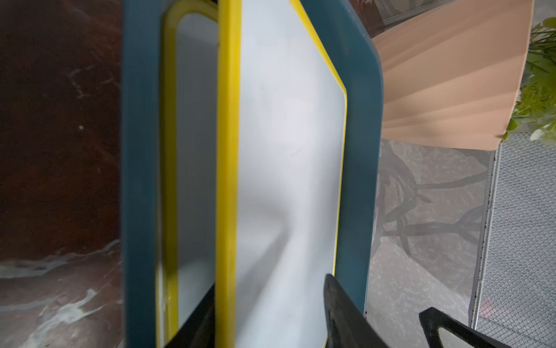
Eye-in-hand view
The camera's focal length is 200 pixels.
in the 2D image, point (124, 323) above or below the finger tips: below
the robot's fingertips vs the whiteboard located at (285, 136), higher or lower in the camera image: lower
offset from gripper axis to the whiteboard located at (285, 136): 0.004 m to the right and 0.059 m up
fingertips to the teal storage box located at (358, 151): 0.201 m
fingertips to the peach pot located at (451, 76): 0.290 m
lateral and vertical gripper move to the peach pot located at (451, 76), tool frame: 0.205 m to the right and 0.080 m up
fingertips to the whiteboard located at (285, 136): 0.068 m
